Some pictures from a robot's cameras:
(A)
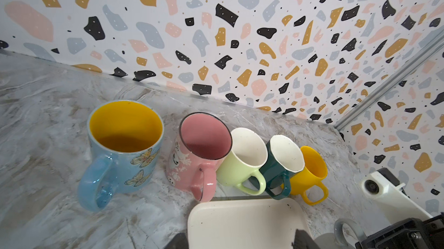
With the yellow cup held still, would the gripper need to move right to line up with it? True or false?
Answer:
True.
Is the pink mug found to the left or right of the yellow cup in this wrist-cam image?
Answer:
Left.
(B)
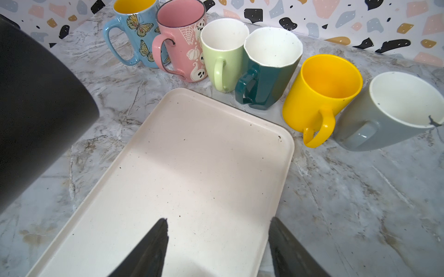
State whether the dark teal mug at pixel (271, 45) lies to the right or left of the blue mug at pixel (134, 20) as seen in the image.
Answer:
Right.
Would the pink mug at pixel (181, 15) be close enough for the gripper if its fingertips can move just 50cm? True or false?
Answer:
True.
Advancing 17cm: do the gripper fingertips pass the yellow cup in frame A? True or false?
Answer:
False.
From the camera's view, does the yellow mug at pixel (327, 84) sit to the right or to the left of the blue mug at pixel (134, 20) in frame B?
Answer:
Right.
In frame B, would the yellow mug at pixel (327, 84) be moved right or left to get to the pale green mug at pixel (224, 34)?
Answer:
Left.
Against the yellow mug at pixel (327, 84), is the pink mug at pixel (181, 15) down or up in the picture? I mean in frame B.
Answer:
Up.
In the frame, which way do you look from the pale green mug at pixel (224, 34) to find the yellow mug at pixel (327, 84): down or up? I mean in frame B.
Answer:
Down.
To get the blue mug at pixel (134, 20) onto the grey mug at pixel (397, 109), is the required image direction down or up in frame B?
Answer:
Down.
